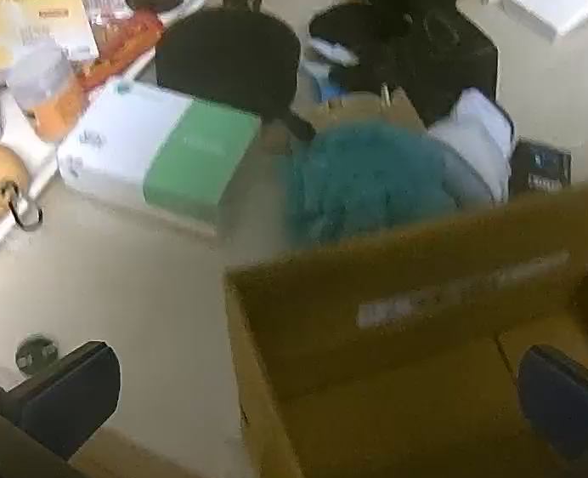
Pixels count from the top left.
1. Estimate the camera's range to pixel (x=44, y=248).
45.0 centimeters.
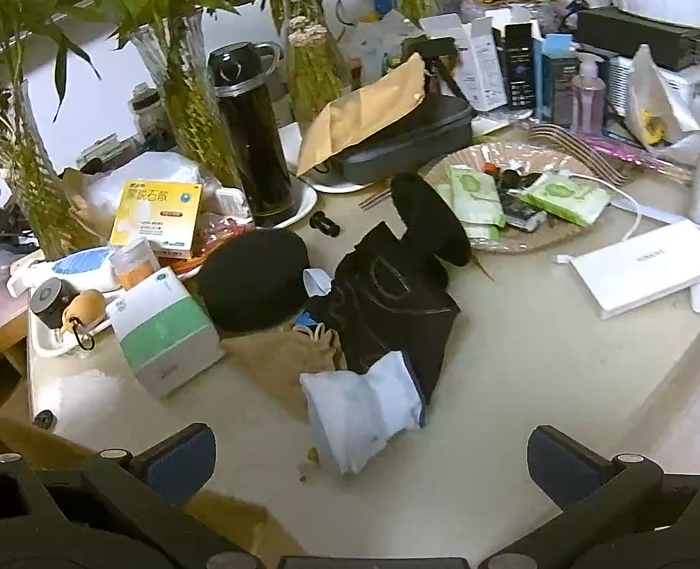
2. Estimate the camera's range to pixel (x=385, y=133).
60.7 centimeters.
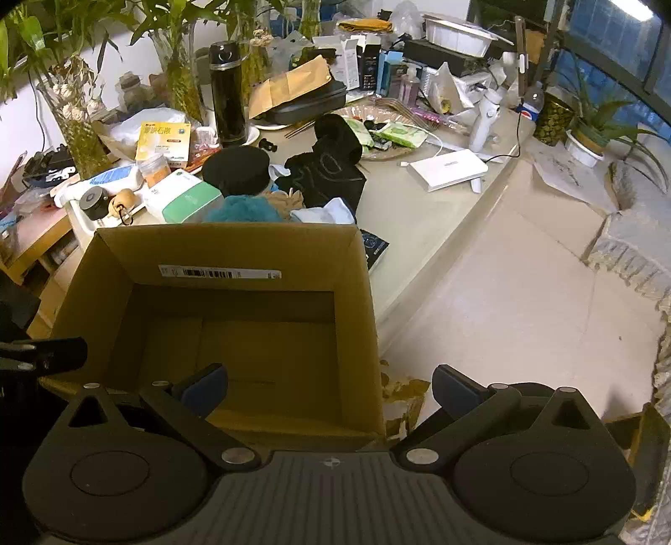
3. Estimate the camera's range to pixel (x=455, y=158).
57.9 centimeters.
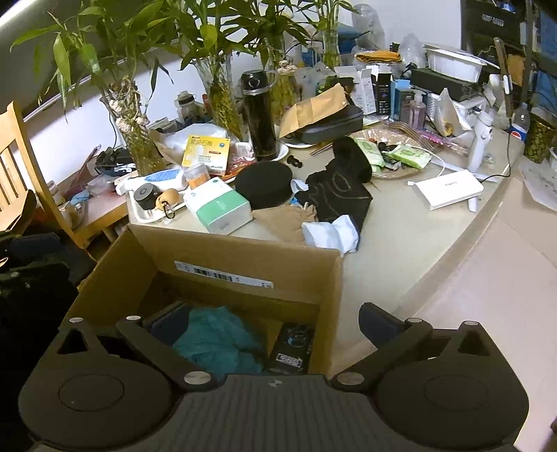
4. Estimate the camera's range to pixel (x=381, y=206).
50.0 centimeters.
